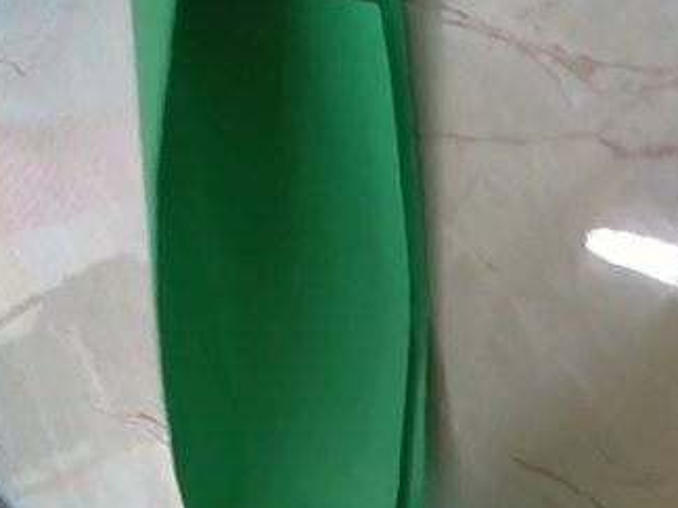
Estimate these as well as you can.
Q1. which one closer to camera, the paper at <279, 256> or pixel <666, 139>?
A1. pixel <666, 139>

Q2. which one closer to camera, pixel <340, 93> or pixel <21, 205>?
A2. pixel <340, 93>

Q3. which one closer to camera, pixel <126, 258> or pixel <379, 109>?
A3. pixel <379, 109>

